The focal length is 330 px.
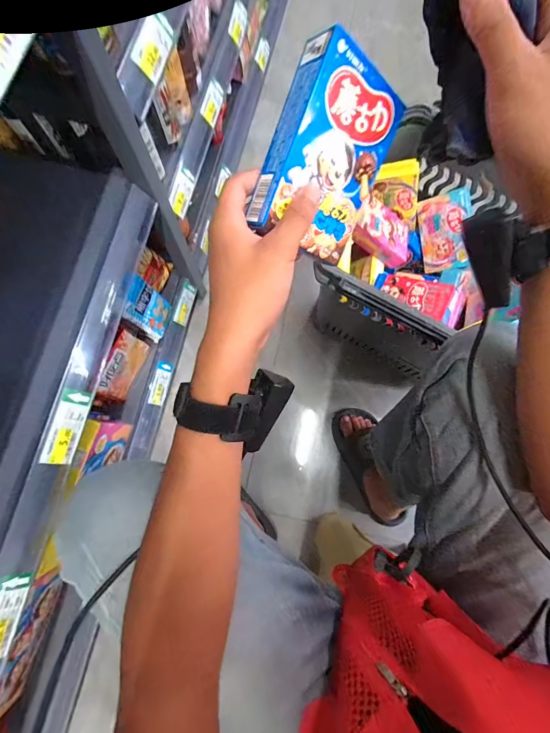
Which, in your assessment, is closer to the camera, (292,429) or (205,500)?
(205,500)

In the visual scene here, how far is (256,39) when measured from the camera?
88.6 centimetres

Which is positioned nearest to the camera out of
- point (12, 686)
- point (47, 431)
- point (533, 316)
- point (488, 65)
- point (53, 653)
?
point (488, 65)

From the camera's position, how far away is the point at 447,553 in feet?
1.278

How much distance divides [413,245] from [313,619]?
2.046ft

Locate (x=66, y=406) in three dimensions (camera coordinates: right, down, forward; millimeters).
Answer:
(-264, 50, 419)

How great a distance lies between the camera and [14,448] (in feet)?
1.340

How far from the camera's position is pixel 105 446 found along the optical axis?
0.577 m

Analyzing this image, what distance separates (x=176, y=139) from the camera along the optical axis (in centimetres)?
58.0

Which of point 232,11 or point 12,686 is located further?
point 232,11

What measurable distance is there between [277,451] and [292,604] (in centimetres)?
44.0

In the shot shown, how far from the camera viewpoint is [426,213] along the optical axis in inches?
24.64

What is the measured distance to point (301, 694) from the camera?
32.3 centimetres

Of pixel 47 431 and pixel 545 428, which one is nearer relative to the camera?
pixel 545 428

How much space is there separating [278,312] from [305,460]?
617 millimetres

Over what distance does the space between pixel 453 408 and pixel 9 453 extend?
1.721 ft

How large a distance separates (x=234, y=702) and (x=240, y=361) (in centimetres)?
30.4

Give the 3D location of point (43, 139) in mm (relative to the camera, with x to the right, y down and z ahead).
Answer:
(-355, -349, 508)

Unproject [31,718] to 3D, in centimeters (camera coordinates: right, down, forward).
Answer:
(-43.5, 63.0, 59.1)

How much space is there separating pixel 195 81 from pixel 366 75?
1.682 ft

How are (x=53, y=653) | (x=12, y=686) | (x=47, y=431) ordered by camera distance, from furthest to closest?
(x=53, y=653)
(x=12, y=686)
(x=47, y=431)

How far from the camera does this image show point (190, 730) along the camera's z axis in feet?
0.679

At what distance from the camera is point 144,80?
419mm
